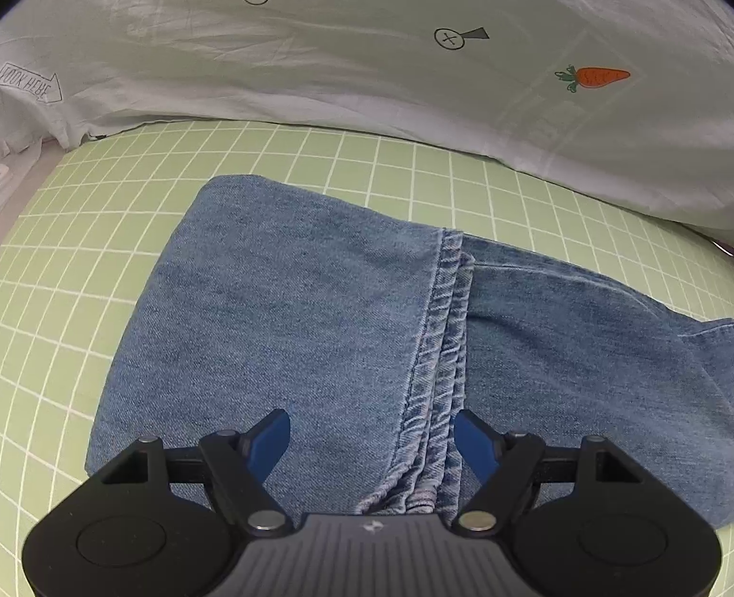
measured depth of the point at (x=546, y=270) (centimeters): 26.1
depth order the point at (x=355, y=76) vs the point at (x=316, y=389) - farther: point at (x=355, y=76)
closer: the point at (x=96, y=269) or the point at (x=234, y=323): point at (x=234, y=323)
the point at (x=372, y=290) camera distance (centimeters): 22.8
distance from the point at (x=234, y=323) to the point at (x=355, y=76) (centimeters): 27.7
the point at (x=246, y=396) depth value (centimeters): 18.1
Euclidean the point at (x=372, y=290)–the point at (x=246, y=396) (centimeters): 10.2
